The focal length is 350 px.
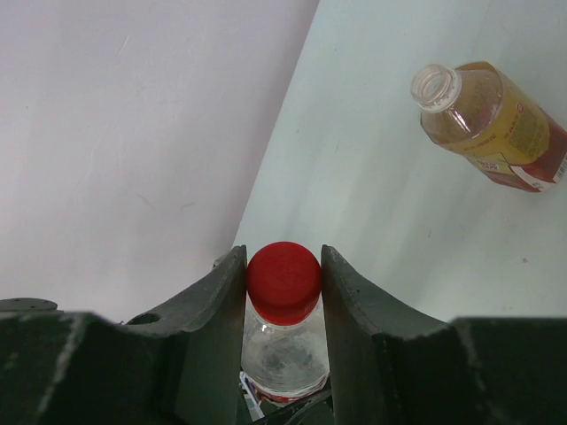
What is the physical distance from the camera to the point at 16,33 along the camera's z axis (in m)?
0.577

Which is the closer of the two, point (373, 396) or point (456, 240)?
point (373, 396)

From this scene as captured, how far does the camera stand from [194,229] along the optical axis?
2.713 feet

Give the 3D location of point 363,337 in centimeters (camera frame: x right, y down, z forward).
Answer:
(1.4, 2.3, 6.4)

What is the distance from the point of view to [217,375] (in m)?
0.085

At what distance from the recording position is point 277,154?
2.468ft

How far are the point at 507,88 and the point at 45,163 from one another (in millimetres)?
736

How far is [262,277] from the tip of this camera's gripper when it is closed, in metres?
0.017

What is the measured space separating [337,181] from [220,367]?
0.502 meters

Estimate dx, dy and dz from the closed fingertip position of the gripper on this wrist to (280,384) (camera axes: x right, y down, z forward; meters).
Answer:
(-0.003, 0.087, 0.061)

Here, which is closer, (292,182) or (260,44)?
(292,182)

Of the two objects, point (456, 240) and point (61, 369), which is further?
point (456, 240)

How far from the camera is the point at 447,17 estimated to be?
46.0cm

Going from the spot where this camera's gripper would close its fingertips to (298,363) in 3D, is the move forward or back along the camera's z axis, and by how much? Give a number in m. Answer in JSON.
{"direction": "forward", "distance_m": 0.059}

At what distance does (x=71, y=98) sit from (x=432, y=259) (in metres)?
0.675

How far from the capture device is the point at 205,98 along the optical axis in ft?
2.466

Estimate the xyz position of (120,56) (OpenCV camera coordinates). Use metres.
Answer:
(-0.318, -0.303, 0.655)

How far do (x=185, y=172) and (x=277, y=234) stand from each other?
0.873ft

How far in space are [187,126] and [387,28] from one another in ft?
1.444

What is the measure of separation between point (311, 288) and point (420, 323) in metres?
0.068

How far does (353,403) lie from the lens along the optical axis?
0.249 feet

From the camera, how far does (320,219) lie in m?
0.584

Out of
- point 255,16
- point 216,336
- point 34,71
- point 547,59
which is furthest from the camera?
point 255,16

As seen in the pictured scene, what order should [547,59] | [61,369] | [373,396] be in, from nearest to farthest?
[61,369] → [373,396] → [547,59]

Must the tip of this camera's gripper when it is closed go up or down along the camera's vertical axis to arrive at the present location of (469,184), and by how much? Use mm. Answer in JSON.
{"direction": "up", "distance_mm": 50}

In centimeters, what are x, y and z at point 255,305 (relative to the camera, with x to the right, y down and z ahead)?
(-1.2, 3.5, 13.4)

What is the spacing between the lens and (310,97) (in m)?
0.693
